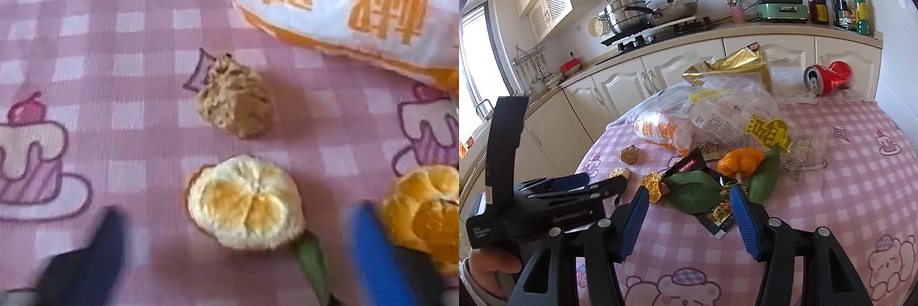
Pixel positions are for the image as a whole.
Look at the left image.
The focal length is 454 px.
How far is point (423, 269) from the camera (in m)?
0.089
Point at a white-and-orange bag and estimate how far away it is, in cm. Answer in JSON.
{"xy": [403, 11], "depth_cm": 13.9}
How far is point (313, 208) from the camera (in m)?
0.144
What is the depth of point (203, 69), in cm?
17.6
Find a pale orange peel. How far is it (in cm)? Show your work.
Position in the image: (246, 202)
Edges: (190, 219), (299, 192)
Apparent size = √((299 − 190)² + (219 − 192)²) = 112 px
True size ≈ 3.4 cm
Depth = focal length × true size ÷ apparent size = 454 × 3.4 ÷ 112 = 13.8 cm
